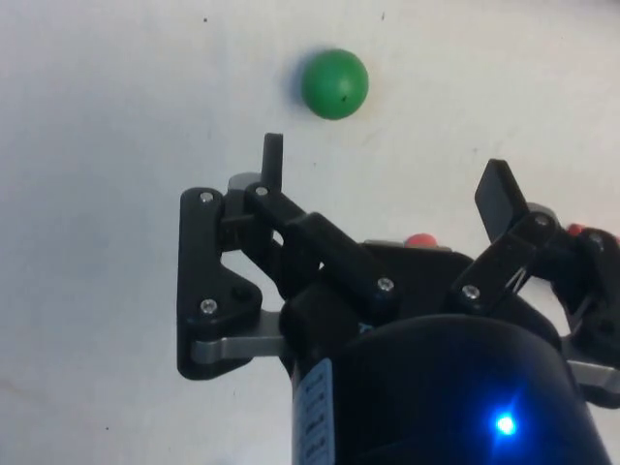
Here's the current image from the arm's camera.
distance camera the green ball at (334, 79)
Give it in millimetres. 368mm
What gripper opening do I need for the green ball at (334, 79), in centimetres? 4.3cm
